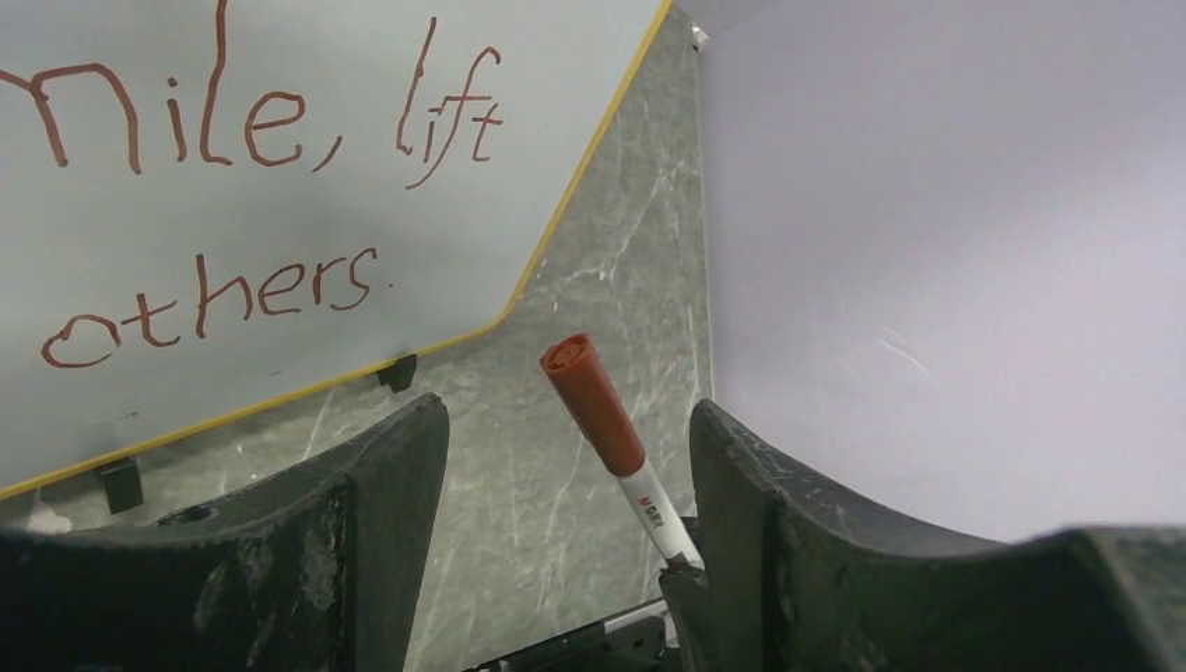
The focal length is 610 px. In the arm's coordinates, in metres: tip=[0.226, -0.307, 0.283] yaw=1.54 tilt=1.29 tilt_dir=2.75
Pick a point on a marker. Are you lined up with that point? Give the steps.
Marker: pixel (596, 408)
Where the gripper would land if it went straight down: (566, 410)
Error right in the image ≈ -0.007 m, ignoring height (the point only appears right of the landing spot because of the viewpoint)
Error up in the image ≈ -0.001 m
Image right, in the arm's axes = (cos(yaw), sin(yaw)) = (cos(1.54), sin(1.54)) = (0.031, 1.000)
Image up, in the arm's axes = (-sin(yaw), cos(yaw)) = (-1.000, 0.031)
Move = error right · image right + error up · image up = -0.007 · (0.031, 1.000) + (-0.001) · (-1.000, 0.031) = (0.001, -0.007) m
Target = tip + move = (0.226, -0.307) + (0.001, -0.007) = (0.227, -0.314) m
Length of the move = √(0.001² + (-0.007)²) = 0.007 m
Lined up (within 0.02 m)? 0.007 < 0.02, so yes
